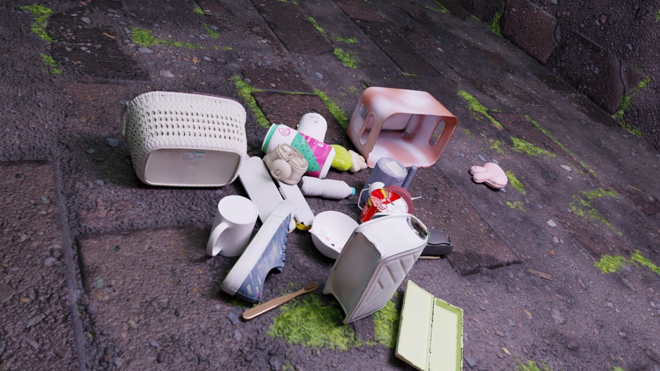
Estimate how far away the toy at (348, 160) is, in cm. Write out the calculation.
Edge pixels: (330, 145), (367, 167)
Physical span ≈ 11.3 cm
Span in pixels = sqrt((367 - 330)^2 + (167 - 145)^2) = 43 px
Focal length ≈ 470 px
Depth = focal length * physical span / span in pixels = 470 * 11.3 / 43 = 123.5 cm
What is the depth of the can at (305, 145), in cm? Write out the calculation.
Edge pixels: (265, 136), (330, 165)
Physical span ≈ 17.3 cm
Span in pixels = sqrt((330 - 265)^2 + (165 - 136)^2) = 71 px
Depth = focal length * physical span / span in pixels = 470 * 17.3 / 71 = 114.5 cm
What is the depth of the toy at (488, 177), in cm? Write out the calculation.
Edge pixels: (470, 168), (508, 180)
Physical span ≈ 12.0 cm
Span in pixels = sqrt((508 - 470)^2 + (180 - 168)^2) = 40 px
Depth = focal length * physical span / span in pixels = 470 * 12.0 / 40 = 141.0 cm
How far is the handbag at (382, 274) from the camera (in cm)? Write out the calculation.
Edge pixels: (415, 216), (343, 323)
Physical span ≈ 23.3 cm
Span in pixels = sqrt((415 - 343)^2 + (323 - 216)^2) = 129 px
Depth = focal length * physical span / span in pixels = 470 * 23.3 / 129 = 84.9 cm
